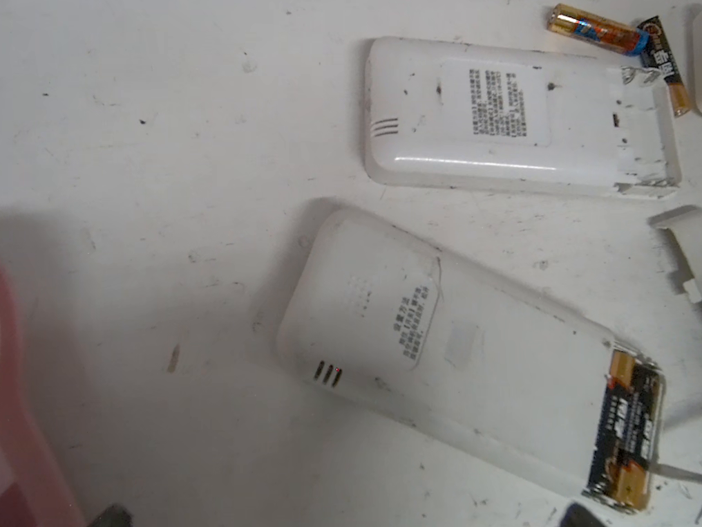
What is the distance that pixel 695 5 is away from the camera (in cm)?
22.9

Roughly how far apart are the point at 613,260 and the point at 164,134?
178mm

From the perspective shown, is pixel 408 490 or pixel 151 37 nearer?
pixel 408 490

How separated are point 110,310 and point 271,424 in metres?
0.063

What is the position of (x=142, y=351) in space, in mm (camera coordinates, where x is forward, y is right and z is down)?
(149, -68, 27)

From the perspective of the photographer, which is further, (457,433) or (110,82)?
(110,82)

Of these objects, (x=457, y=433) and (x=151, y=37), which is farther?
(x=151, y=37)

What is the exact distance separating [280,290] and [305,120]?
6.3cm

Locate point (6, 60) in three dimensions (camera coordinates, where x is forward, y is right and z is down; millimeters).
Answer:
(165, -125, -69)

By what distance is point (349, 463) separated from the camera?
152 mm

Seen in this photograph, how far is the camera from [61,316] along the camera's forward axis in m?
0.148

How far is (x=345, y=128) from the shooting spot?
181 millimetres

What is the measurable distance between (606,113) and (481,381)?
109 mm

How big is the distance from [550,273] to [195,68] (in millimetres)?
154

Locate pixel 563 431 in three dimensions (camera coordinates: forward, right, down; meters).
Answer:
(0.149, 0.067, 0.050)

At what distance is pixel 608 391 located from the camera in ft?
0.512

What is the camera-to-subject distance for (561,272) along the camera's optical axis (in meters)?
0.180

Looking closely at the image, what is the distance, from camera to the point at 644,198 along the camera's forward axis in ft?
0.623

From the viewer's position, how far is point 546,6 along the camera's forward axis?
21.3 centimetres

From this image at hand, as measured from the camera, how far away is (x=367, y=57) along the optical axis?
19.0cm
